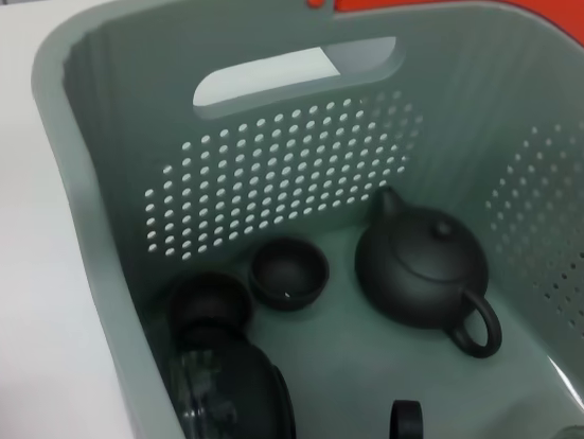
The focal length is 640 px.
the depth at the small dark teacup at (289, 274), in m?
0.394 m.
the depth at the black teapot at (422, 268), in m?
0.366 m.
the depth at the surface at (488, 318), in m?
0.362 m.
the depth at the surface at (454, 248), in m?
0.371 m.
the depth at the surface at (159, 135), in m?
0.295 m.
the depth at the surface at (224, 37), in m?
0.277 m.
